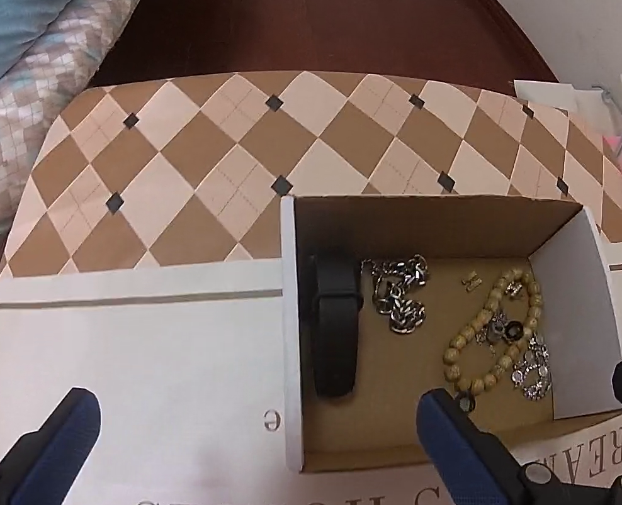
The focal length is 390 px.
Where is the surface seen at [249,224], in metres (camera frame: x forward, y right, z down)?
(0.254, -0.040, -0.019)

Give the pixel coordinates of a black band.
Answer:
[335,317]

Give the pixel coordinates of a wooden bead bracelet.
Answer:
(492, 329)

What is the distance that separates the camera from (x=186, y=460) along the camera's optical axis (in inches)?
7.40

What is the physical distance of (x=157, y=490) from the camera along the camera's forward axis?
178mm

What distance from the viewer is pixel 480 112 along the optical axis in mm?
315

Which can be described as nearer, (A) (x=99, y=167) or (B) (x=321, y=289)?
(B) (x=321, y=289)

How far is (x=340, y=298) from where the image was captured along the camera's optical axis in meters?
0.180

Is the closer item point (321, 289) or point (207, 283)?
point (321, 289)

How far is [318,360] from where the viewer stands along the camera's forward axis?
0.181m

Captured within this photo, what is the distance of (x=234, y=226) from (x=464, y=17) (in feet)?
4.824

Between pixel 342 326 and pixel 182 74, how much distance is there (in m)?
1.031

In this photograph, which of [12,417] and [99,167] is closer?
[12,417]

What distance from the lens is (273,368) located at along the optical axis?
21.5 centimetres

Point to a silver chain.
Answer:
(398, 292)

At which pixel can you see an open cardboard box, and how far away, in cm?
(435, 222), 20.4 cm

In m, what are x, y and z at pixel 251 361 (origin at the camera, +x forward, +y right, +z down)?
(0.216, -0.034, 0.063)

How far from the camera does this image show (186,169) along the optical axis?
271 millimetres

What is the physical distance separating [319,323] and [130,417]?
12.9 cm

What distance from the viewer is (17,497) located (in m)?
0.049

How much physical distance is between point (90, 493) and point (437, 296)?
250 mm
